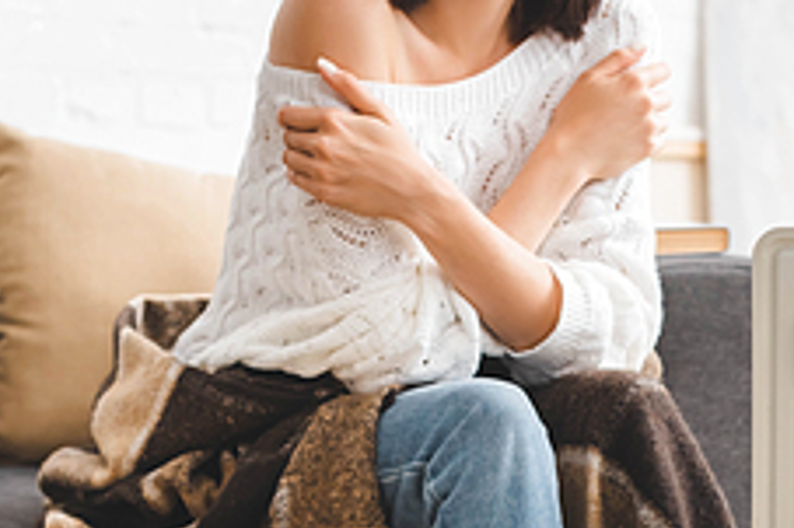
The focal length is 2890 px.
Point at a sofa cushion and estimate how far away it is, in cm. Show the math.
Position in the image: (78, 274)
Edge pixels: (1, 463), (127, 159)
Size in pixels = √((127 - 1)² + (463 - 159)²) = 329 px
Actual size ≈ 32.1 cm
Distance from the camera = focal length × actual size / size in pixels = 2890 × 32.1 / 329 = 282.0 cm
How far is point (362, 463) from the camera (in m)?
2.158
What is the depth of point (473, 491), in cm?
209.0
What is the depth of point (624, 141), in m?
2.348
